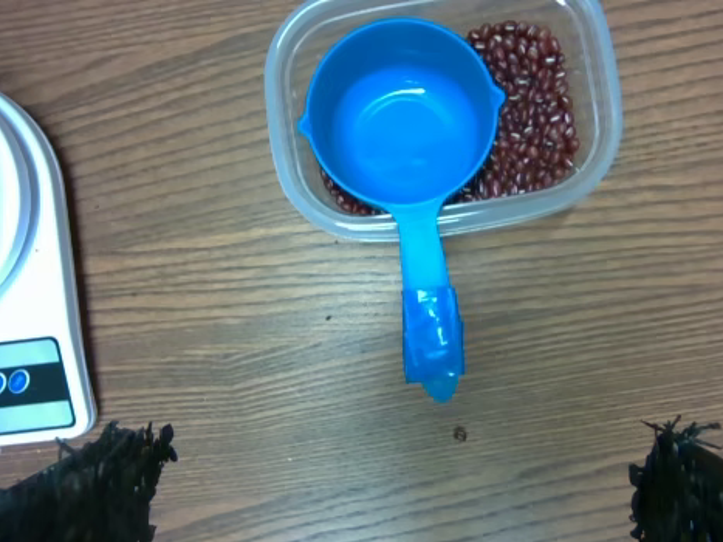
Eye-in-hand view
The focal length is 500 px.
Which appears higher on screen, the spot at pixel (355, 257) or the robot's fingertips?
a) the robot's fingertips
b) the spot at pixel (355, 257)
b
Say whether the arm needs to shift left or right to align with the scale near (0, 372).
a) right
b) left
b
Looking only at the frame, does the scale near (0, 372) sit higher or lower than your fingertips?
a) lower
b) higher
b
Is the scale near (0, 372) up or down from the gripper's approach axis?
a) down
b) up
a
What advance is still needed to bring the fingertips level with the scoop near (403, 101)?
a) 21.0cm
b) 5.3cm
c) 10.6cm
a
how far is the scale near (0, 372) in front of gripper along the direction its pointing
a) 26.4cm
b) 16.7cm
b
